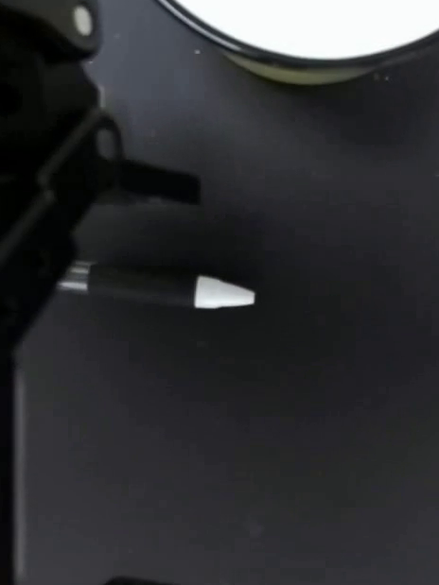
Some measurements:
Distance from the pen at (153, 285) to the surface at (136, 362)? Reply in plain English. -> Best guess: 2.9 cm.
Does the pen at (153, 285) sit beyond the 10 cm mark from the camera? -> yes
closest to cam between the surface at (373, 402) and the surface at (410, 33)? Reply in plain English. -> the surface at (410, 33)
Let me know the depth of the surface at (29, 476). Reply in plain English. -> About 25.6 cm from the camera.
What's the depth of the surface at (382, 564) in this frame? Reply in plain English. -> About 24.9 cm.
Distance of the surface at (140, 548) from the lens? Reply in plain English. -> The camera is 25.7 cm from the surface at (140, 548).
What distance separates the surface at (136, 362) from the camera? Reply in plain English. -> I'd say 24.3 cm.
